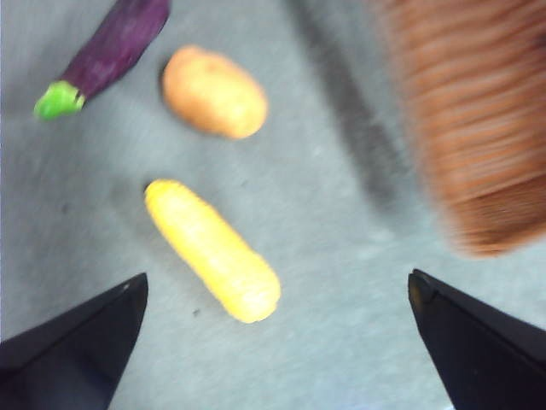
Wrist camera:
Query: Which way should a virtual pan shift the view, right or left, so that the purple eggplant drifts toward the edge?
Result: Right.
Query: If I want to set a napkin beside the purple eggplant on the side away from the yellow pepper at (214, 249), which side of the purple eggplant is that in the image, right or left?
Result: Left.
